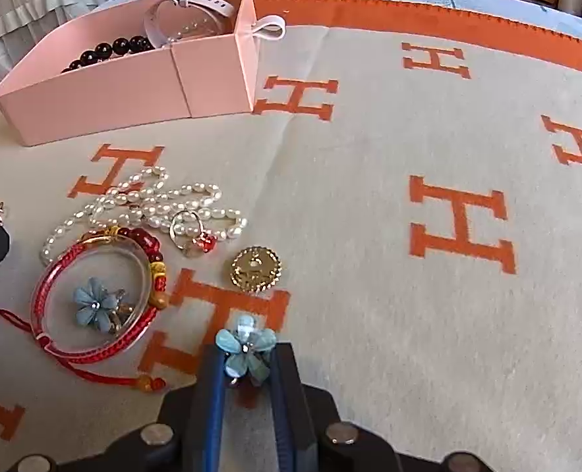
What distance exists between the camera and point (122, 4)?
272 millimetres

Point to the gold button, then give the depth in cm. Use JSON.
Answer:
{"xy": [256, 270], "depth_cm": 14.9}

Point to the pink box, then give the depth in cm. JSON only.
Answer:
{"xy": [124, 89], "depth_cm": 20.6}

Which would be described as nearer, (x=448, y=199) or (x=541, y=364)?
(x=541, y=364)

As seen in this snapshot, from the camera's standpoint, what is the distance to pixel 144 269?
0.499 ft

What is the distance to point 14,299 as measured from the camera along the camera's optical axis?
153 millimetres

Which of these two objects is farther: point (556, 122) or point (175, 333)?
point (556, 122)

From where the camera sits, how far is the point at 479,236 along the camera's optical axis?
0.154 m

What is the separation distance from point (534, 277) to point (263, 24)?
0.213m

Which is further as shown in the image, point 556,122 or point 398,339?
point 556,122

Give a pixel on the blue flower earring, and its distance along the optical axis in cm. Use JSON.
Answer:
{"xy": [246, 347], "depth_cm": 12.2}

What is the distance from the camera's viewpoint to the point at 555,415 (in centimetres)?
10.5

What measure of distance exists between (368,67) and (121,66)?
0.152 meters

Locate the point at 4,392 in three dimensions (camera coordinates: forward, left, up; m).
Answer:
(0.124, 0.115, -0.064)

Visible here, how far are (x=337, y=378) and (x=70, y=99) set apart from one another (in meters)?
0.213

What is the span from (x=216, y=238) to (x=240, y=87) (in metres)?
0.095

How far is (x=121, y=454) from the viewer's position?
2.43 inches

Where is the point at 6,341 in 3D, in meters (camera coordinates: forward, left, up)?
(0.139, 0.123, -0.046)

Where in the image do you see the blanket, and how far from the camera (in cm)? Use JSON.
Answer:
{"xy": [474, 324], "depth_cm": 13.1}

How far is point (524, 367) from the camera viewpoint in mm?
118

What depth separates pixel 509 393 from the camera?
11.3cm
